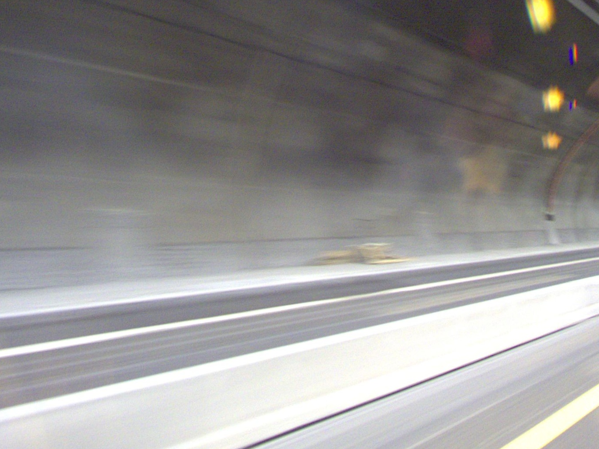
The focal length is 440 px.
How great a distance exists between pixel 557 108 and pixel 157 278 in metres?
16.2

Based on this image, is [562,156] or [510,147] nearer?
[510,147]

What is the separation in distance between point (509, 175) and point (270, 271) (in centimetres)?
1261

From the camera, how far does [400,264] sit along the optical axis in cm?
1215

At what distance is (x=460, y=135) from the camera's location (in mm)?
15013

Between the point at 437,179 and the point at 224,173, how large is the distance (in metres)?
8.26

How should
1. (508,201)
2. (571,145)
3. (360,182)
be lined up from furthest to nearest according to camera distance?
(571,145) > (508,201) > (360,182)

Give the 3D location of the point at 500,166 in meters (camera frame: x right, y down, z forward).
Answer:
(8.37, -2.33, 17.38)

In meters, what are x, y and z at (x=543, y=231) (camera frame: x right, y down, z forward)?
(11.79, 0.32, 20.08)

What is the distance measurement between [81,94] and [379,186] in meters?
8.47

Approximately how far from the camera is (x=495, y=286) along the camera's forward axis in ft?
28.9

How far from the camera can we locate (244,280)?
950cm

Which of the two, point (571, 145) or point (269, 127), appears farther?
point (571, 145)

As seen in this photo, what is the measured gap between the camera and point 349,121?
1214cm

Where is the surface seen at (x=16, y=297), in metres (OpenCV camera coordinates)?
(-4.64, 1.15, 7.74)

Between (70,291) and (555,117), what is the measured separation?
1801 centimetres

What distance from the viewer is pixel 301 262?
464 inches

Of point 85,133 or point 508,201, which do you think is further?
point 508,201

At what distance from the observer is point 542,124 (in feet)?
56.2

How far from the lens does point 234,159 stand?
10808 millimetres

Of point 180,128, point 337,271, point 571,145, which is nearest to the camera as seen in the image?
point 180,128

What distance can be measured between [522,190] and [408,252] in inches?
329

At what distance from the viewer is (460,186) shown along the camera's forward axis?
16.2 m
